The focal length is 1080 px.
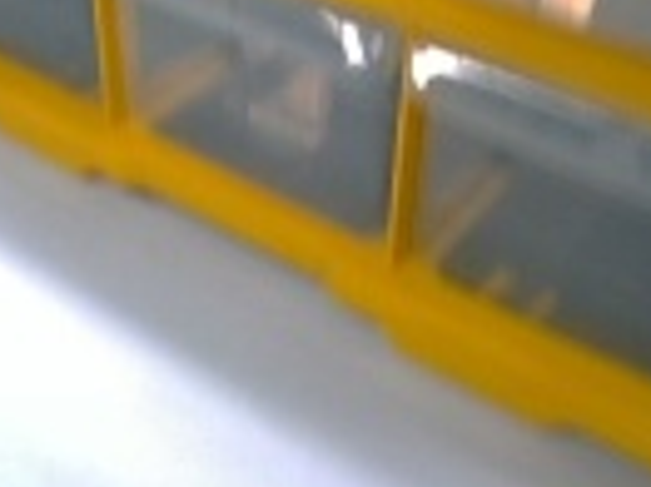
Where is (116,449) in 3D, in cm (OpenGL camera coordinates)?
(-5.9, -5.7, -30.6)

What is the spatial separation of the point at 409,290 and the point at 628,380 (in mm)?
66

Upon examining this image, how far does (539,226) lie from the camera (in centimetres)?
29.6

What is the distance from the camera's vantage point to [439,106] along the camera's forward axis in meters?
0.28

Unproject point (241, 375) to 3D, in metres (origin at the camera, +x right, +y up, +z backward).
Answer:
(-0.026, -0.039, -0.329)

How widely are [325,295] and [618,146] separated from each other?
129 millimetres

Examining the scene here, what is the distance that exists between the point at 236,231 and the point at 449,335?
0.09 meters

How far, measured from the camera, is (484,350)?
0.31 m

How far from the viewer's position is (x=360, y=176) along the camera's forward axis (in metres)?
0.33

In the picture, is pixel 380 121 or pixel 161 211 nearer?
pixel 380 121

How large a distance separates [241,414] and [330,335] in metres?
0.04

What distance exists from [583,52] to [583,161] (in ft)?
0.08

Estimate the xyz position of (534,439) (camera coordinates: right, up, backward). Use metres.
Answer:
(0.058, -0.054, -0.313)

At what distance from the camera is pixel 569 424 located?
30.9 cm

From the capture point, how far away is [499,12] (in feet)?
0.85

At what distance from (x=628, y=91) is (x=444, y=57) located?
0.05m

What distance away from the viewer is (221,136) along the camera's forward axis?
1.182ft

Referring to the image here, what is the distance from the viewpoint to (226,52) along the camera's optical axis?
1.106ft

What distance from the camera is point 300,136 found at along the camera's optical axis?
0.34m
